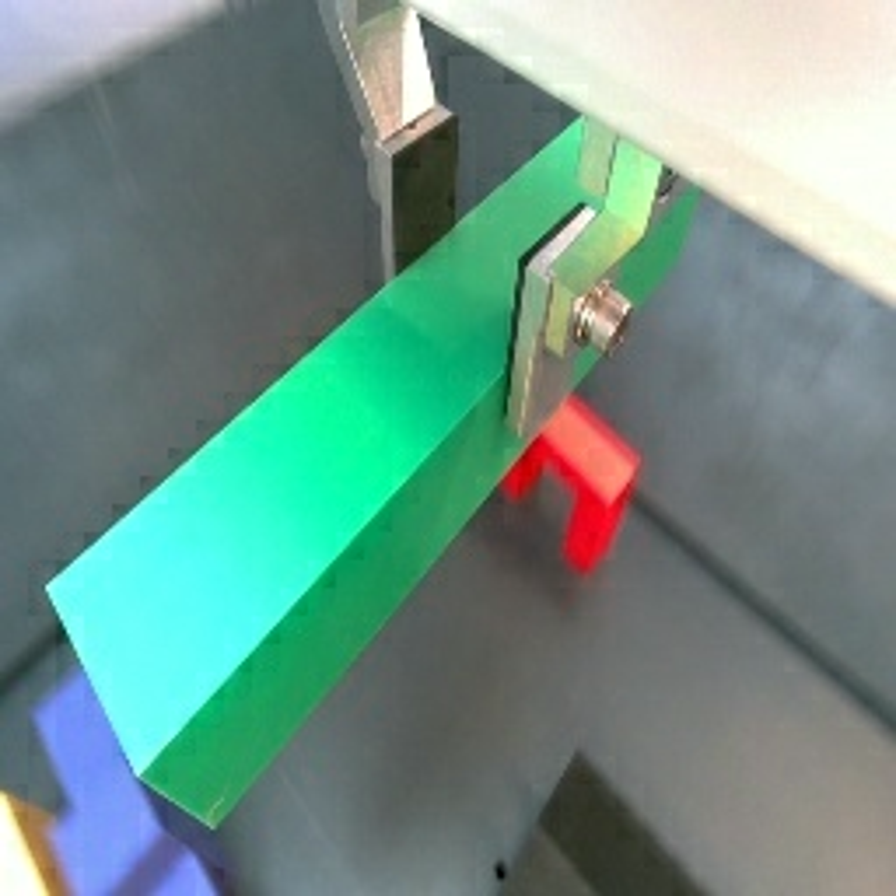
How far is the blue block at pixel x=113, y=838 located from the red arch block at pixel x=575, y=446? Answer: Approximately 266mm.
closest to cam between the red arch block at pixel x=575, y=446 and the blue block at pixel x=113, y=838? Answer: The blue block.
